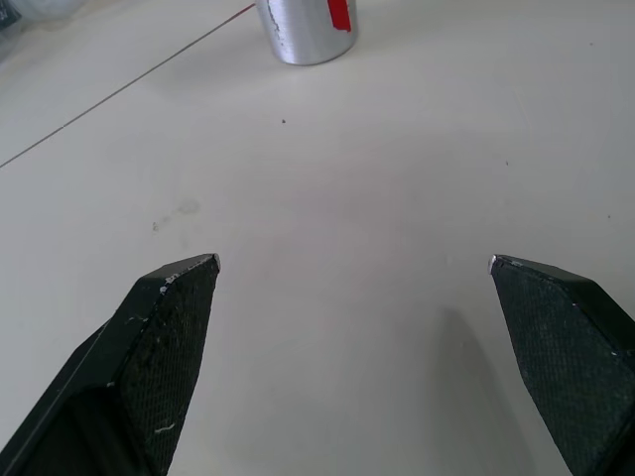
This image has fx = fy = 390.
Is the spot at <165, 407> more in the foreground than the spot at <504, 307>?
Yep.
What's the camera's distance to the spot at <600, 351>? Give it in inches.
Roughly 2.5 inches from the viewpoint.
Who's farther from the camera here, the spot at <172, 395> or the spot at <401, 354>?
That's the spot at <401, 354>.
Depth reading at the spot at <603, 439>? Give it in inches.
It's roughly 2.4 inches from the lens.
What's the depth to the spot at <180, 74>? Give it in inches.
I'd estimate 9.7 inches.
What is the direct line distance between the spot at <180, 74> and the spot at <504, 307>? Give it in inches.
I'd say 9.2 inches.
